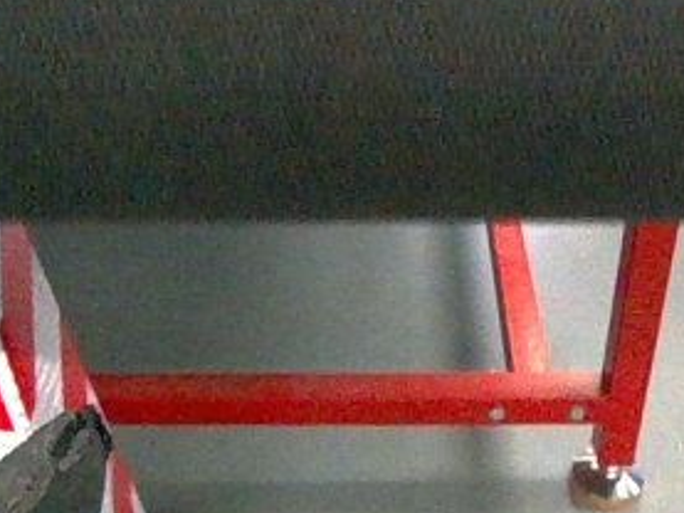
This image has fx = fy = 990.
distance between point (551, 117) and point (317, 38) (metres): 0.04
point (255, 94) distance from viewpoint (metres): 0.16
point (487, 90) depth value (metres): 0.16
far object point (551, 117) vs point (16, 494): point (551, 117)
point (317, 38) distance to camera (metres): 0.15
